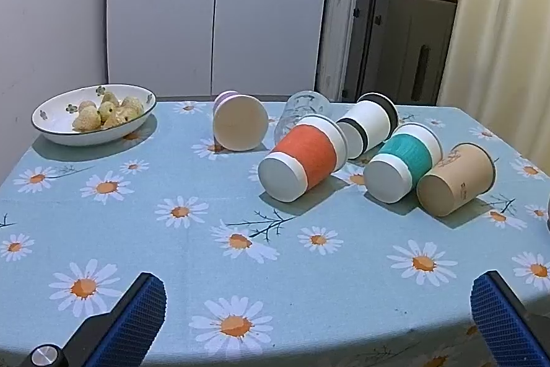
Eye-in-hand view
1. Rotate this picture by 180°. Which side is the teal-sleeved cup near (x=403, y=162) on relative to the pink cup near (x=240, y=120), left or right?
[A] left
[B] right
[A] left
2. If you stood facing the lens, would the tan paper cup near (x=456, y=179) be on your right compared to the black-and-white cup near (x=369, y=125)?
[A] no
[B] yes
[A] no
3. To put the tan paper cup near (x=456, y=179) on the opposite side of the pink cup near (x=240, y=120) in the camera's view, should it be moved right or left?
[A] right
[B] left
[B] left
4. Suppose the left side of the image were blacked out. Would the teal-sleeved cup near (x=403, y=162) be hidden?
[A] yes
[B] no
[B] no
